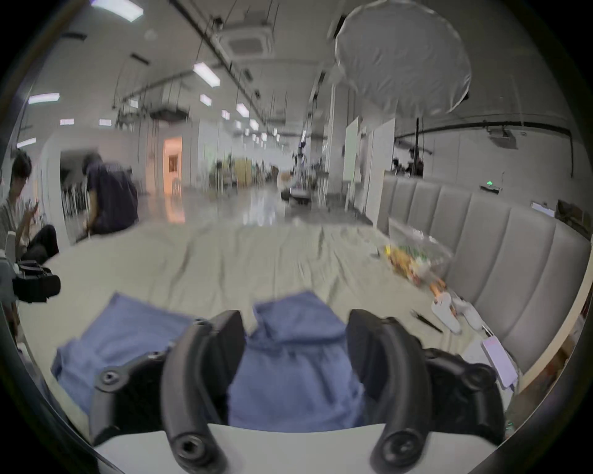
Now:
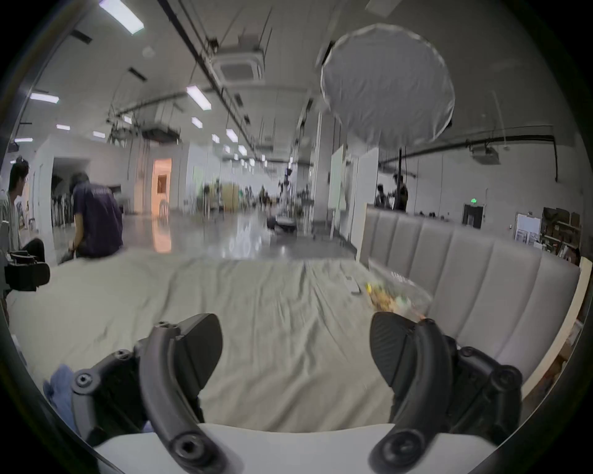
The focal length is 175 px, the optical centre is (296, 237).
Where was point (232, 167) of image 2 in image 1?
[244, 143]
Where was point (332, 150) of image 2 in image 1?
[346, 122]
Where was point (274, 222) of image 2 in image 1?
[288, 193]
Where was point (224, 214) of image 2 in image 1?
[237, 188]
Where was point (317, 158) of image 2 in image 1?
[331, 130]
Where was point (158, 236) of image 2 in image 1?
[172, 213]
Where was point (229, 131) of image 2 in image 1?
[239, 106]
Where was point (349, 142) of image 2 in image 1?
[364, 114]
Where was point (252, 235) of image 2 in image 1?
[266, 209]
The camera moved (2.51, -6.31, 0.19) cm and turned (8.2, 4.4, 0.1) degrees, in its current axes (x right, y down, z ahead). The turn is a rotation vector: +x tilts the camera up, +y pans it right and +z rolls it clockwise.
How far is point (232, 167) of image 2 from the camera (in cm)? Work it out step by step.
Match in image 1: (244, 143)
Lens distortion: too large to triangulate
Depth by eye: about 673.3 cm
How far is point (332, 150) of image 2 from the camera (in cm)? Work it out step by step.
Match in image 1: (346, 122)
Lens distortion: too large to triangulate
Depth by eye: about 550.0 cm
